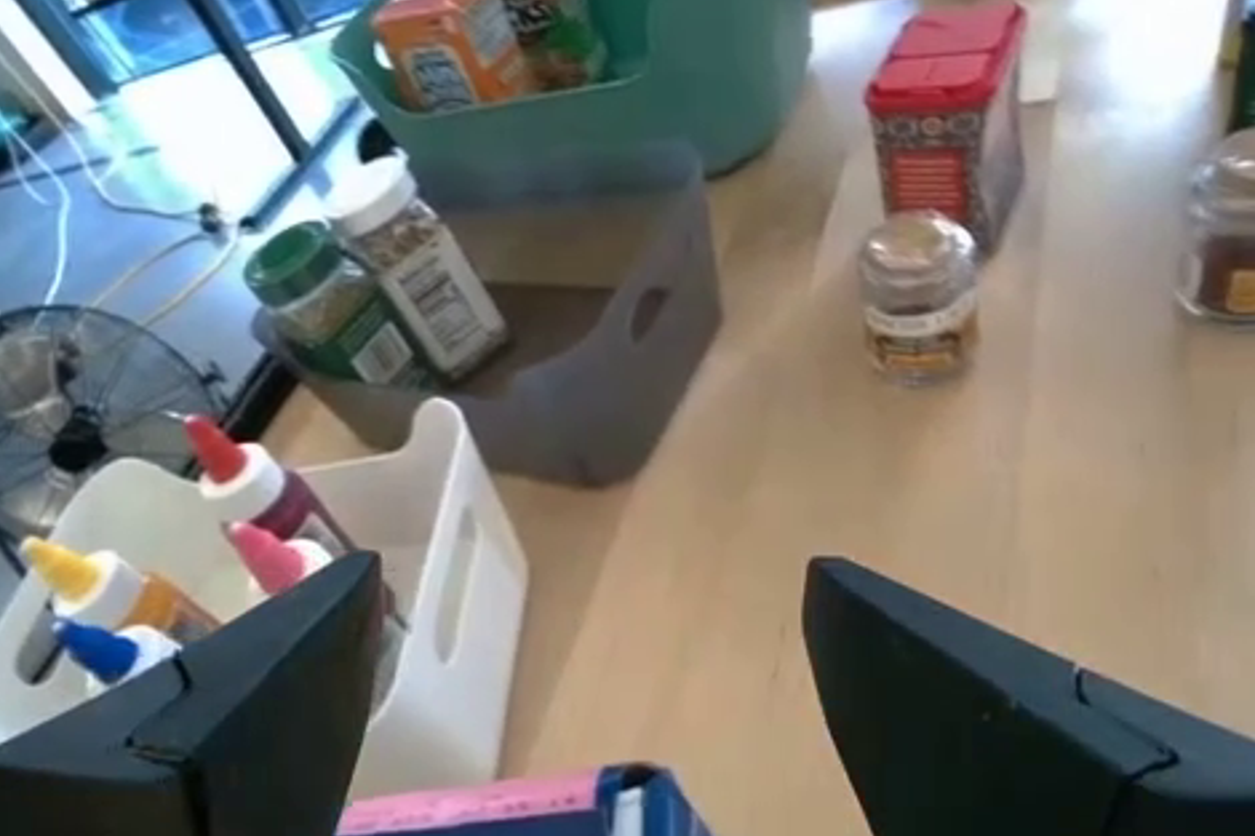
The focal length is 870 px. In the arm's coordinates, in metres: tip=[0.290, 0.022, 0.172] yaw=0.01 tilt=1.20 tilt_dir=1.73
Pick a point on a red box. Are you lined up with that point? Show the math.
Red box: at (943, 86)
Spot straight below the gripper: (703, 811)
Error right in the picture ≈ 0.132 m
Error up in the picture ≈ 0.261 m
Picture right, in the arm's axes = (cos(yaw), sin(yaw)) = (cos(0.01), sin(0.01)) = (1.000, 0.010)
Picture up, in the arm's axes = (-sin(yaw), cos(yaw)) = (-0.010, 1.000)
Move = error right × picture right + error up × picture up = 0.132 × (1.000, 0.010) + 0.261 × (-0.010, 1.000) = (0.129, 0.262) m
New position = tip + move = (0.290, 0.022) + (0.129, 0.262) = (0.419, 0.284) m
Distance to move = √(0.129² + 0.262²) = 0.292 m
Lined up (within 0.02 m)? 0.292 ≥ 0.02, so no
